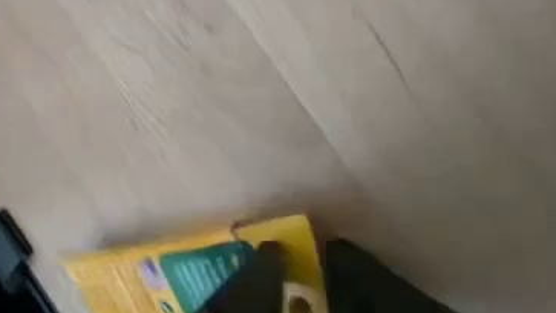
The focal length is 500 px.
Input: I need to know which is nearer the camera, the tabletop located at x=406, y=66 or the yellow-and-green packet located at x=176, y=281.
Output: Closer: the tabletop
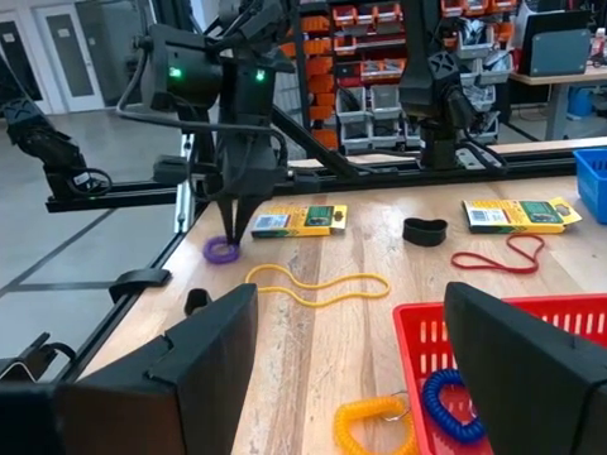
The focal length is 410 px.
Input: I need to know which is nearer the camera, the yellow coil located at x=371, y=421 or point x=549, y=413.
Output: Closer: point x=549, y=413
